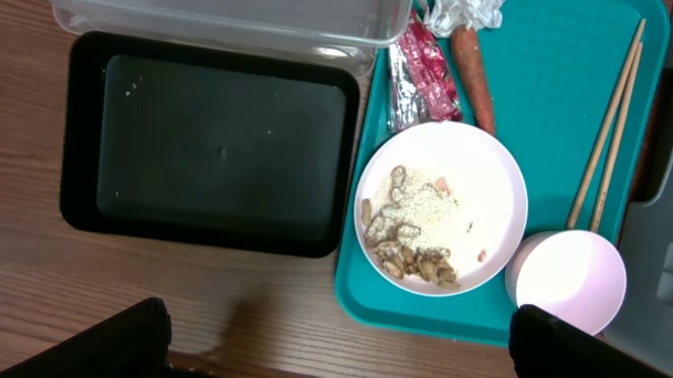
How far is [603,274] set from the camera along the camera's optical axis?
1.251 ft

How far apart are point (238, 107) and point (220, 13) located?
0.312 ft

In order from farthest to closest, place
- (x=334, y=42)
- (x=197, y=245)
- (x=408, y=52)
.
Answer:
(x=197, y=245) > (x=408, y=52) > (x=334, y=42)

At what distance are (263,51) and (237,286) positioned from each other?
249mm

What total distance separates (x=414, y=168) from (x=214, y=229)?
225 millimetres

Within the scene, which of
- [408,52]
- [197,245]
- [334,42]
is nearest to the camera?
[334,42]

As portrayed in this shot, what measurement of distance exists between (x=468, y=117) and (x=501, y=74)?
6.0 centimetres

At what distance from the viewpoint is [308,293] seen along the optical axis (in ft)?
1.307

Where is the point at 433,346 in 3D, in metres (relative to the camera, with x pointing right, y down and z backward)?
(0.113, 0.183, -0.412)

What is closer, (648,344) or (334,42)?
(334,42)

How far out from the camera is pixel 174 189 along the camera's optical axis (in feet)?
1.253

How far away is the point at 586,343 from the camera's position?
2.73 inches

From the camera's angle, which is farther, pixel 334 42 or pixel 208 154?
pixel 208 154

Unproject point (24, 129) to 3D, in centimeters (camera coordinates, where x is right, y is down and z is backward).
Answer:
(-31.8, -6.0, -36.8)

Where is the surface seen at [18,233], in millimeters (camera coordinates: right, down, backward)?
(-334, 47, -377)

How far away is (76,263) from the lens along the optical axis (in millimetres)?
383

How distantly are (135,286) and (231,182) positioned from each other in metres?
0.155

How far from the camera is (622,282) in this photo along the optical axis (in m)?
0.366

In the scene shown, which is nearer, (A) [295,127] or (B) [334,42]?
(B) [334,42]

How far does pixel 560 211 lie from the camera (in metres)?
0.403

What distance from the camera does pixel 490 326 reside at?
0.414 metres

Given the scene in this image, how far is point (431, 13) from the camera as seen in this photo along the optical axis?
0.343 meters

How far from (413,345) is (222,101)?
1.129ft
